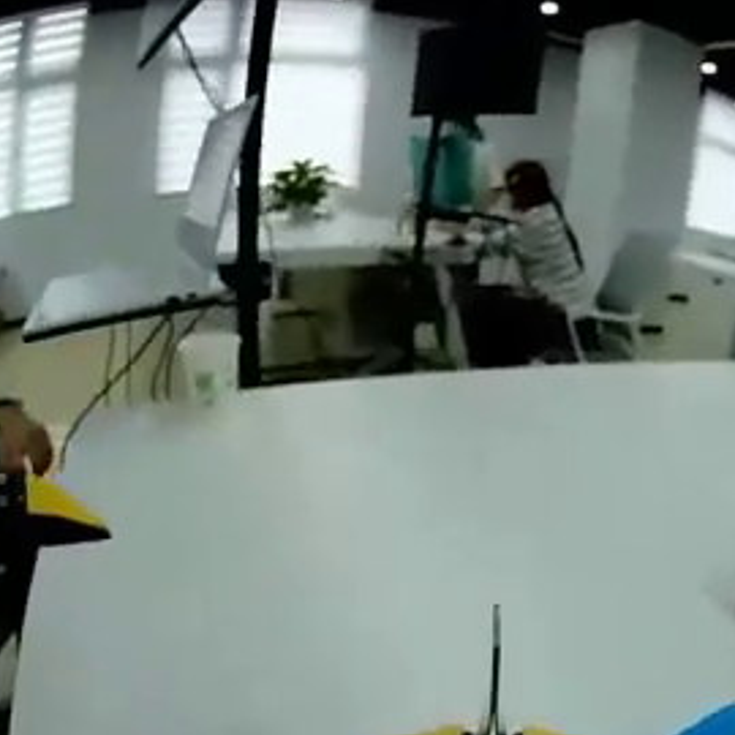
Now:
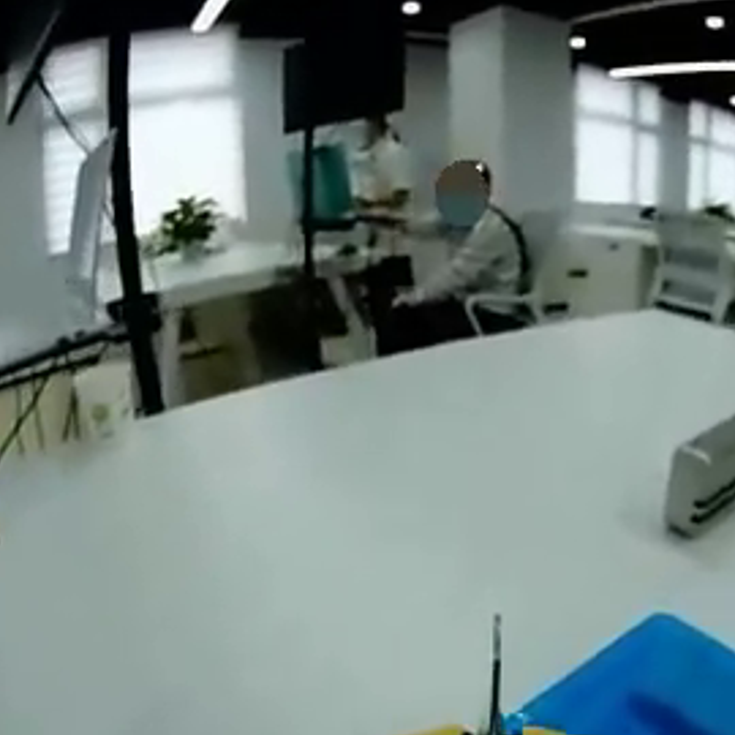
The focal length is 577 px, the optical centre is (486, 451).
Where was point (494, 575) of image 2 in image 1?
[581, 629]
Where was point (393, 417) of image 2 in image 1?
[496, 440]
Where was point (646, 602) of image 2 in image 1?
[722, 689]
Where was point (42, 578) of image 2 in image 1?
[125, 546]
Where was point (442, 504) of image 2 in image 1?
[538, 545]
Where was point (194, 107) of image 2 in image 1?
[320, 71]
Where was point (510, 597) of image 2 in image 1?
[585, 656]
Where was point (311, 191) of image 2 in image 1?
[431, 179]
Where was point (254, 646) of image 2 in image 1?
[342, 661]
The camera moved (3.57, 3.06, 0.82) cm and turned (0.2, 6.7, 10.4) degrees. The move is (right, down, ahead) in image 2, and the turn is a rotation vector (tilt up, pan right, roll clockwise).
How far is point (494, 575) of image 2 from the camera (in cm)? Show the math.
In image 1: (581, 629)
Lens distortion: too large to triangulate
Depth by eye ≈ 36.8 cm
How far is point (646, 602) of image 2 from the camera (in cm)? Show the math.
In image 1: (722, 689)
Lens distortion: too large to triangulate
Depth by eye ≈ 34.0 cm
